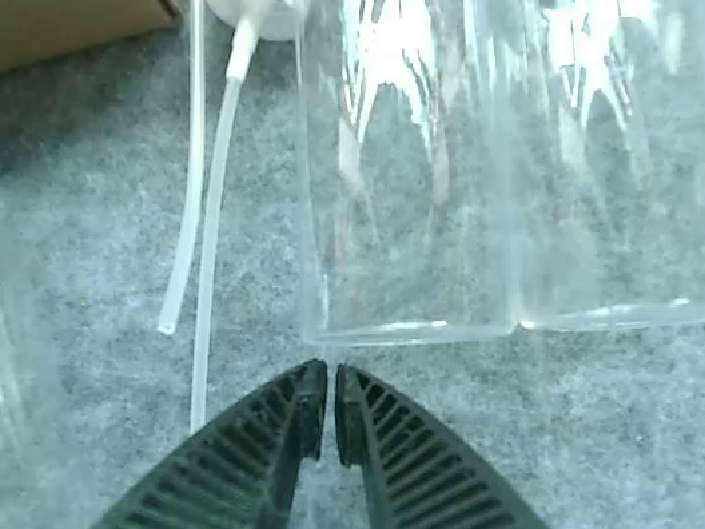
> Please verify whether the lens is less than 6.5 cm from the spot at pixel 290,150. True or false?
False.
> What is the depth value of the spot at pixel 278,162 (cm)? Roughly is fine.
15 cm.
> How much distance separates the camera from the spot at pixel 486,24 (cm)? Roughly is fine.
15 cm.
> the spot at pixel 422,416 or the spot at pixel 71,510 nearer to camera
The spot at pixel 422,416.
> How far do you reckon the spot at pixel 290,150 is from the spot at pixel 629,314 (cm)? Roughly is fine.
9 cm.
